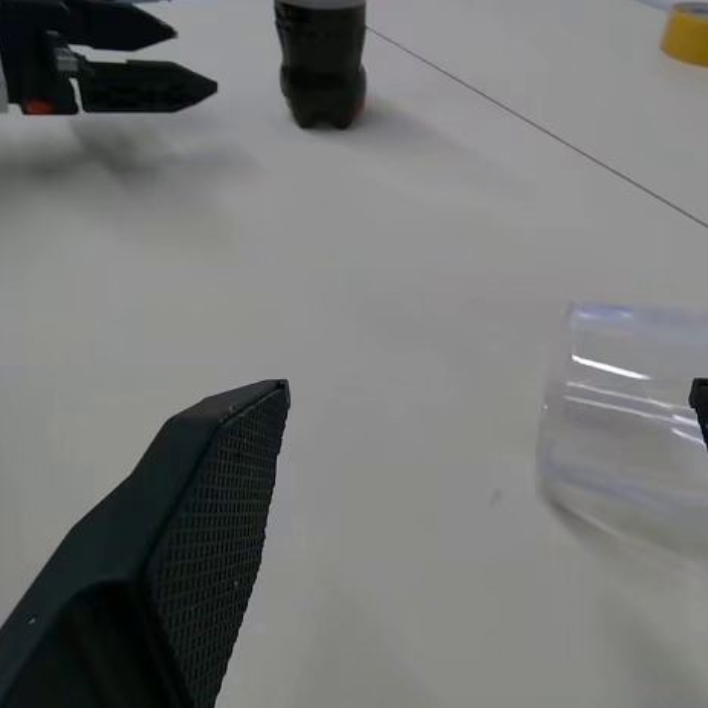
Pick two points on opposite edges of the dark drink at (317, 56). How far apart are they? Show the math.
Actual size ≈ 5.2 cm
Edge pixels: (283, 56), (361, 56)
Size in the image = 361 - 283 = 78 px
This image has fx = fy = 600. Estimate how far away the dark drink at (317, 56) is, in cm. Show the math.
Distance from the camera = focal length · actual size / size in the image = 600 · 5.2 / 78 = 40.0 cm
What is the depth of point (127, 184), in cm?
37.3
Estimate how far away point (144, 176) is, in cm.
38.0
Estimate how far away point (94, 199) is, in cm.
35.9
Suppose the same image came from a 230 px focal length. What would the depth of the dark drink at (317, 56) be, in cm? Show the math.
Distance from the camera = focal length · actual size / size in the image = 230 · 5.2 / 78 = 15.3 cm
